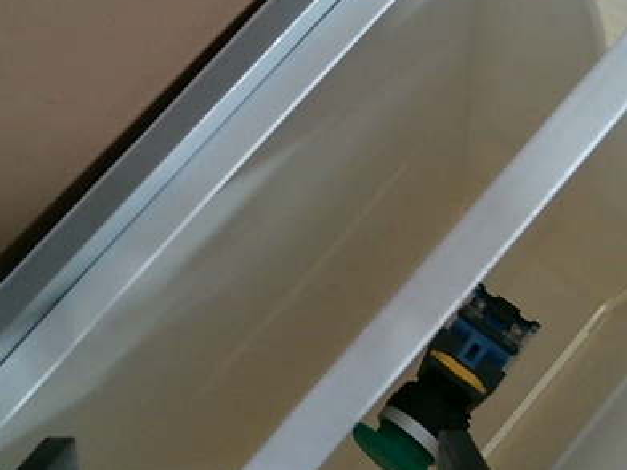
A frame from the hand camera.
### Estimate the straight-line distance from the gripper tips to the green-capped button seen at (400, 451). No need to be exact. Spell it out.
eight centimetres

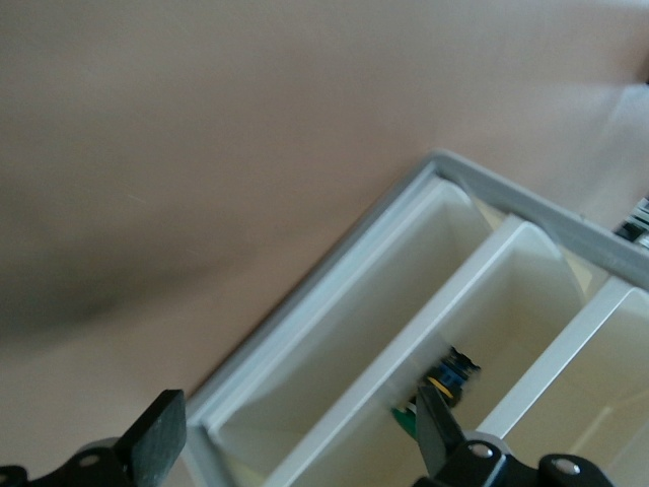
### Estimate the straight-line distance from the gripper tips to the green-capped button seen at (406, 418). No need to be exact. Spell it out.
nineteen centimetres

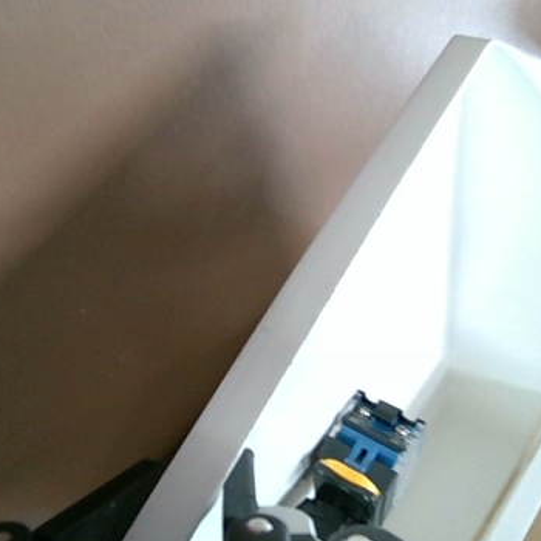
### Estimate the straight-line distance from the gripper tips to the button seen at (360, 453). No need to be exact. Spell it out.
ten centimetres

